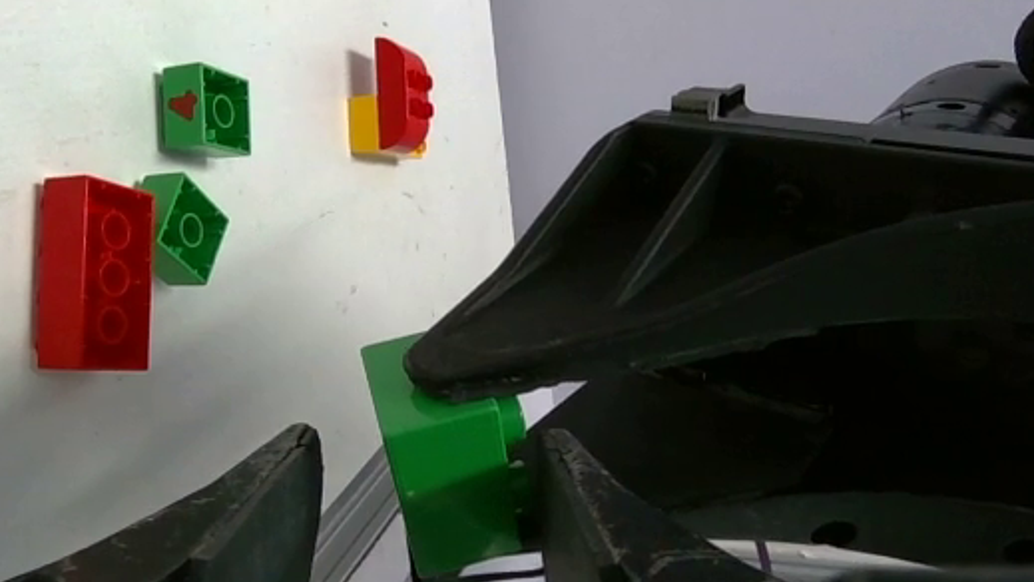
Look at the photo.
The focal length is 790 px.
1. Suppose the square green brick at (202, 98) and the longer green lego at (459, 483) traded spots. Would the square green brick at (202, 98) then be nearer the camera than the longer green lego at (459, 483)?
yes
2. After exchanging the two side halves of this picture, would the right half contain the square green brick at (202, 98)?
yes
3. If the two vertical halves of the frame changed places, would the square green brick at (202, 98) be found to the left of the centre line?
no
